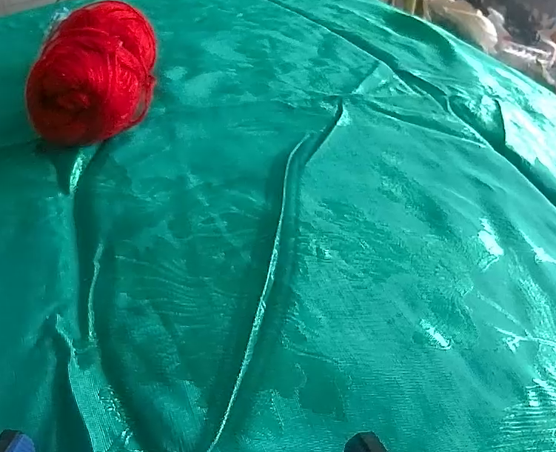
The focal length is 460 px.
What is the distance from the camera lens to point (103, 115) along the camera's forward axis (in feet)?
0.606

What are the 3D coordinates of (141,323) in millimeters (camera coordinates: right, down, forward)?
(-40, 28, 128)

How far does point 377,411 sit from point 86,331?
8.8 cm

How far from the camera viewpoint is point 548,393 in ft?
0.416

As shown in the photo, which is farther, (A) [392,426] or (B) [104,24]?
(B) [104,24]

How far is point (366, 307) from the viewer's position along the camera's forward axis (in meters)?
0.143

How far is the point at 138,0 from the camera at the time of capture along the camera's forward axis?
431 mm

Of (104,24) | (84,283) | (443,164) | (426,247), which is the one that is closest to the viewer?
(84,283)

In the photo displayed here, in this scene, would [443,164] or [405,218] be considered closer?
[405,218]

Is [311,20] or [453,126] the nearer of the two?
[453,126]

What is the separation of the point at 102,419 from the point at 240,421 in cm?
3.6

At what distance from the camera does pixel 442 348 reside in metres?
0.135

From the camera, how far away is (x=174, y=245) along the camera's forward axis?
0.155 meters

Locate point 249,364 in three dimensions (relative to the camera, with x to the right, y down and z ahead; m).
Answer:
(-0.008, 0.038, 0.121)

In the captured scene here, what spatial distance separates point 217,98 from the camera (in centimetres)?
24.6

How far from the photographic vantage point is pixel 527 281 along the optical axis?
0.167 metres

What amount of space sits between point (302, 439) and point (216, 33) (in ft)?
1.036

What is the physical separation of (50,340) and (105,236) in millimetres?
47

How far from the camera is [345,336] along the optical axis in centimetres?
13.3

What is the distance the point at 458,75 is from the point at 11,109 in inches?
12.43

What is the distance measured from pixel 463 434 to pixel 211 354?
0.252 ft

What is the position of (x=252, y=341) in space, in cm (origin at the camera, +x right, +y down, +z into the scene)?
(-0.7, 3.3, 12.7)

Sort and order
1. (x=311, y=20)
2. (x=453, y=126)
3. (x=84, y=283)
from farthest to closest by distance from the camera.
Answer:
(x=311, y=20)
(x=453, y=126)
(x=84, y=283)
